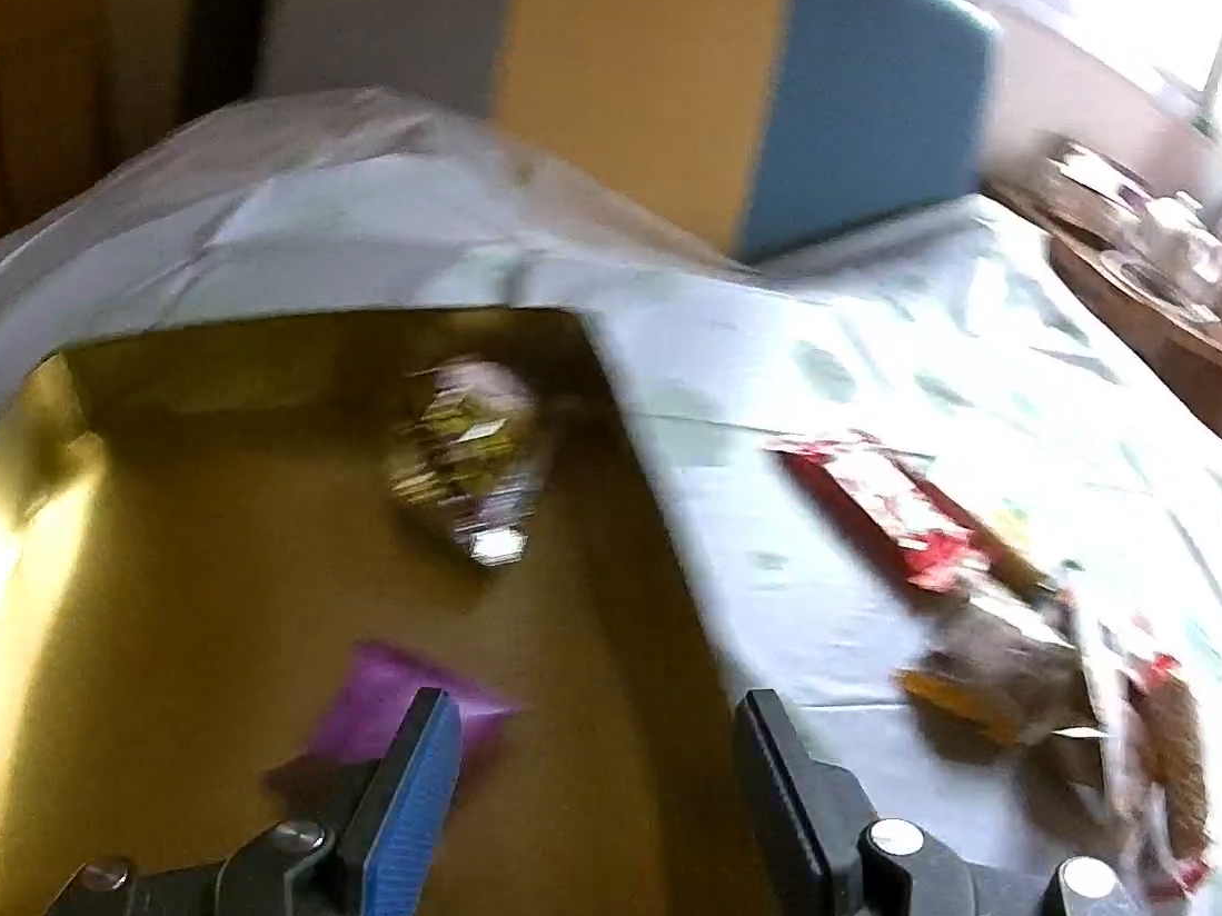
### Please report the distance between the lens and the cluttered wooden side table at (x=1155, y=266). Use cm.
84.8 centimetres

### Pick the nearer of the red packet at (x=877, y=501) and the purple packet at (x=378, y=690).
the purple packet

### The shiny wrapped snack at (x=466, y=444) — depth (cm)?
25.2 centimetres

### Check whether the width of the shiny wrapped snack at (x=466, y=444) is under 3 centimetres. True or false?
false

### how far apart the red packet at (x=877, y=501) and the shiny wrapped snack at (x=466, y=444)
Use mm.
199 millimetres

